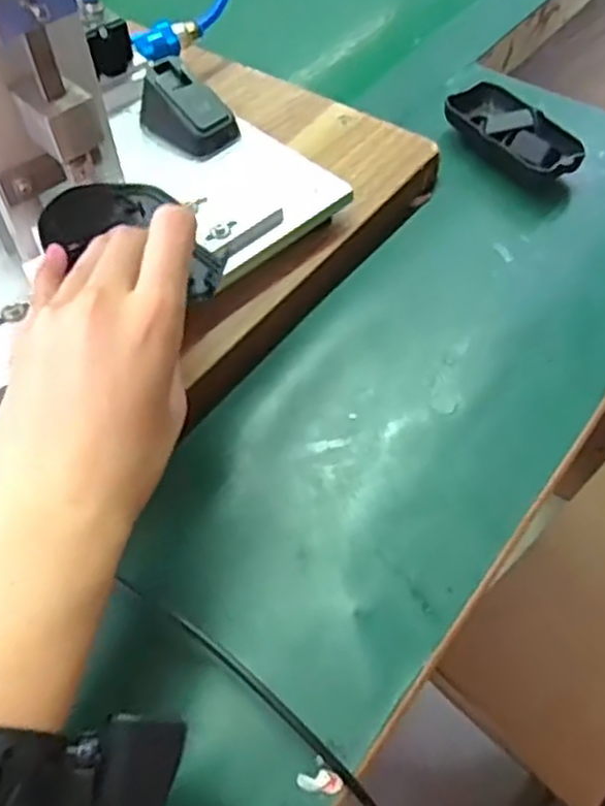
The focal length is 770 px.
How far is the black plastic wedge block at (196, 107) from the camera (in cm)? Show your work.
Edge pixels: (146, 68), (228, 147)
Actual span ~ 7.6 cm
Span in the image = sqrt((228 - 146)**2 + (147 - 68)**2) = 114 px
Distance from the camera = focal length * actual span / span in the image = 770 * 7.6 / 114 = 51.3 cm
